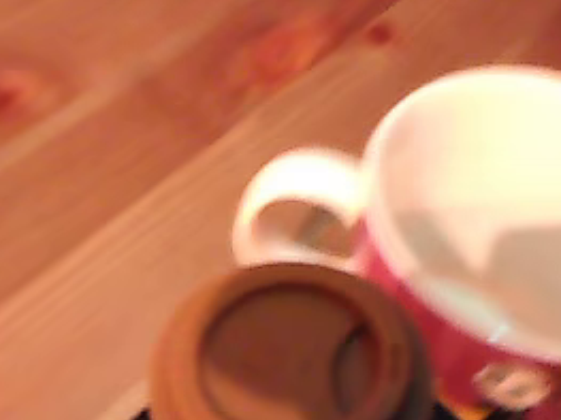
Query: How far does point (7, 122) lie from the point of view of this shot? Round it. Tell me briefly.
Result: 13 in, roughly.
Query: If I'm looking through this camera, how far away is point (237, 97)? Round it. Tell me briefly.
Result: Close to 14 in.
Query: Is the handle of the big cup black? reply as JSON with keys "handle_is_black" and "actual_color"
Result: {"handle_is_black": false, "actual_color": "white"}
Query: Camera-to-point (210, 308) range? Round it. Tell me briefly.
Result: Around 4 in.
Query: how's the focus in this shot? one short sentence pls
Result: The image is soft and blurry overall.
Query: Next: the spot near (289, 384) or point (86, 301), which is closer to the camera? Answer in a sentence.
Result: The spot near (289, 384) is nearer the lens.
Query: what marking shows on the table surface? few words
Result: wood grain with reddish knots
